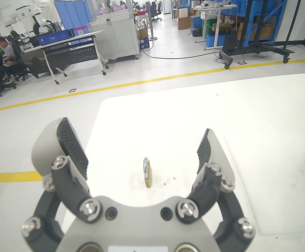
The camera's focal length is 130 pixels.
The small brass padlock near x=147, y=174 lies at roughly 24.8 centimeters from the camera.
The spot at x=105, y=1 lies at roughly 221.0 centimeters from the camera.
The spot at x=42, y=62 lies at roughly 247.1 centimeters from the camera.
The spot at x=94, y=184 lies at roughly 28.4 centimeters from the camera.
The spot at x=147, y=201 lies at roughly 25.4 centimeters from the camera.
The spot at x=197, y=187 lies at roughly 7.9 centimeters from the camera.
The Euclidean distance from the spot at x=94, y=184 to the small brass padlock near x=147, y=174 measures 13.2 centimeters.
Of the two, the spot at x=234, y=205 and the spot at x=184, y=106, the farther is the spot at x=184, y=106.
